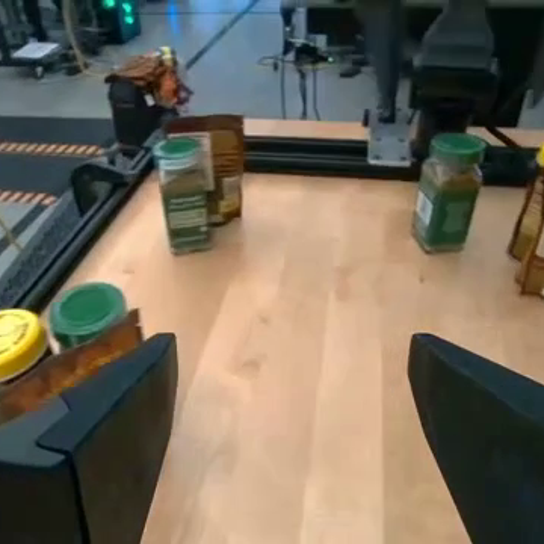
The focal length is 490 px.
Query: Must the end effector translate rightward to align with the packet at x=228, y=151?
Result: No.
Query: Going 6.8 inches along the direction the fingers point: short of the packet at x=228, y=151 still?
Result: Yes.
